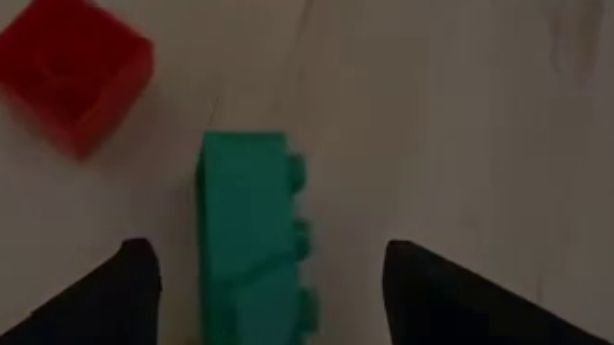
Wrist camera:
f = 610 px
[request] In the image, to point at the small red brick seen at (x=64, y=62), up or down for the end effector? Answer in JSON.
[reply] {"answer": "up"}
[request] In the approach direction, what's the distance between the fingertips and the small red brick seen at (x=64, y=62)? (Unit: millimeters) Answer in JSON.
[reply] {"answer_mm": 53}
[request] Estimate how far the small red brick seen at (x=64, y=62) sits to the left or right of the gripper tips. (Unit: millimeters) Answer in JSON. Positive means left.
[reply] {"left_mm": 50}
